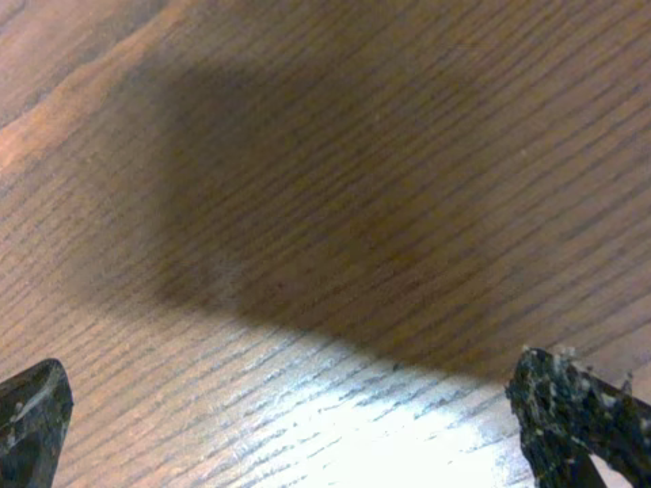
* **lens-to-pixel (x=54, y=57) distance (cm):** 14
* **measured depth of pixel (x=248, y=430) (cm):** 14
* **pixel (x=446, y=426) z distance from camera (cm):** 13
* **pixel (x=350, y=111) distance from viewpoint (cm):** 13
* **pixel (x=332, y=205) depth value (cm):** 13
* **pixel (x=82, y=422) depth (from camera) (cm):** 14
